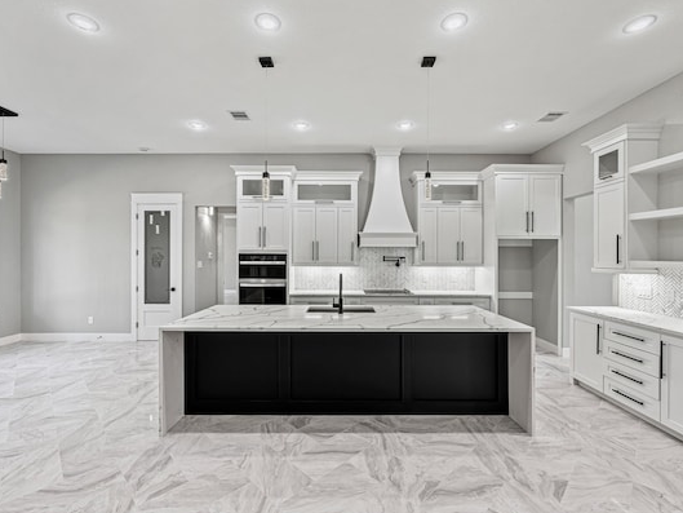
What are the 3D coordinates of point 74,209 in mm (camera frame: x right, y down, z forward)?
(-4382, -766, 6723)

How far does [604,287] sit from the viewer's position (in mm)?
5098

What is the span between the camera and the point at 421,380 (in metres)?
3.62

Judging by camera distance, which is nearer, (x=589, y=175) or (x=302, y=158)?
(x=589, y=175)

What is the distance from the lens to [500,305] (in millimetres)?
6522

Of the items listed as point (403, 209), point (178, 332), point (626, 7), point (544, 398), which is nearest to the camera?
point (626, 7)

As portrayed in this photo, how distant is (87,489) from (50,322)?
5272mm

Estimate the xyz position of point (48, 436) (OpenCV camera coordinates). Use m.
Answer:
(-2.32, 1.42, 3.28)

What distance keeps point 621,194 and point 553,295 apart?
2.37 meters

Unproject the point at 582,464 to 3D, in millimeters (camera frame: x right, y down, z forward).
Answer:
(1655, 1424, 2825)

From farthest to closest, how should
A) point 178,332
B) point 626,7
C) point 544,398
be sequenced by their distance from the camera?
point 544,398, point 178,332, point 626,7

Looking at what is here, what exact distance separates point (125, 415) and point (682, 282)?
511cm

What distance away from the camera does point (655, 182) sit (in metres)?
3.80

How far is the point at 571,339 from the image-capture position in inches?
180

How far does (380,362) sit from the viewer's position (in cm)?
362

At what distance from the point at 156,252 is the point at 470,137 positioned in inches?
204

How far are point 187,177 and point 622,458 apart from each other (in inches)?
255

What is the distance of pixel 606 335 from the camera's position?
13.0 ft

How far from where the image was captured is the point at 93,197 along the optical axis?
6706mm

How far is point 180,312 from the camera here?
667 centimetres

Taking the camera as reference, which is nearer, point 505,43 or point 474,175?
point 505,43

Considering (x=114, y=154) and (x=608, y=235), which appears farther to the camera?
(x=114, y=154)

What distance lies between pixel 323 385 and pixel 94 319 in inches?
194
